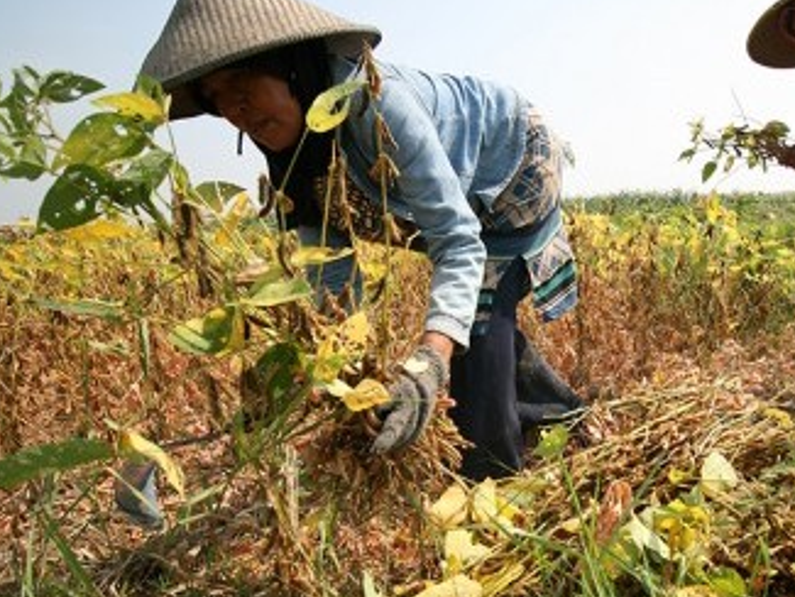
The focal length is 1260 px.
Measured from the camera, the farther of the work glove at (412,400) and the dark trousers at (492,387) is the dark trousers.
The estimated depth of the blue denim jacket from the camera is 8 feet.
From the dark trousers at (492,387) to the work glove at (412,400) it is 3 feet.
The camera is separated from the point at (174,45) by 8 feet.
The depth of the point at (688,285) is 14 feet.
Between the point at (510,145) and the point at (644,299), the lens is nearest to the point at (510,145).
